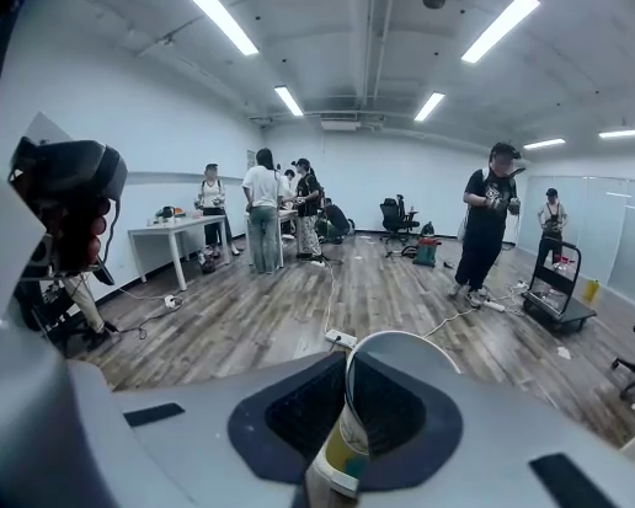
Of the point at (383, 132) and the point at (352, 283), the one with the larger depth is the point at (383, 132).
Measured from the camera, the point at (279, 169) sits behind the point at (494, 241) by 393 cm.
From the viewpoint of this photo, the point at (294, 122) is 470 cm away.
